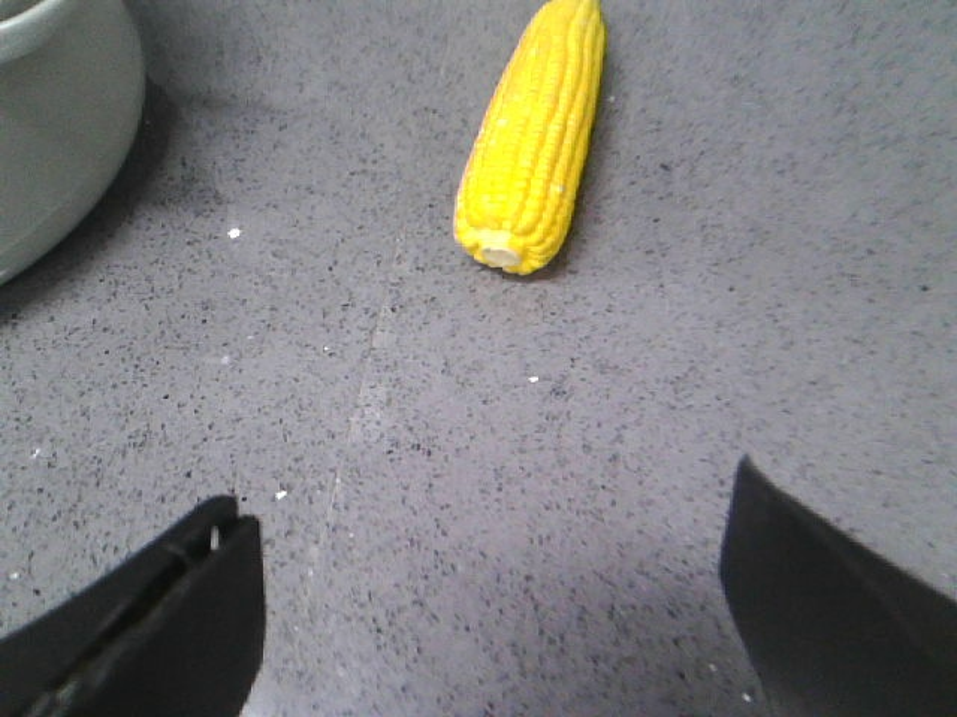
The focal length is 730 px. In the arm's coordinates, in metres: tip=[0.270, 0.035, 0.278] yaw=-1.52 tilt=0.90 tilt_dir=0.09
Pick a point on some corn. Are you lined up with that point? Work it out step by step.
Corn: pixel (527, 160)
Spot straight below the gripper: (522, 677)
Error right in the image ≈ 0.014 m
Error up in the image ≈ 0.194 m
Image right, in the arm's axes = (cos(yaw), sin(yaw)) = (cos(-1.52), sin(-1.52)) = (0.051, -0.999)
Image up, in the arm's axes = (-sin(yaw), cos(yaw)) = (0.999, 0.051)
Move = error right × image right + error up × image up = 0.014 × (0.051, -0.999) + 0.194 × (0.999, 0.051) = (0.195, -0.004) m
Goal = tip + move = (0.270, 0.035) + (0.195, -0.004) = (0.465, 0.031) m
Length of the move = √(0.195² + (-0.004)²) = 0.195 m
Lined up (within 0.02 m)? 0.195 ≥ 0.02, so no
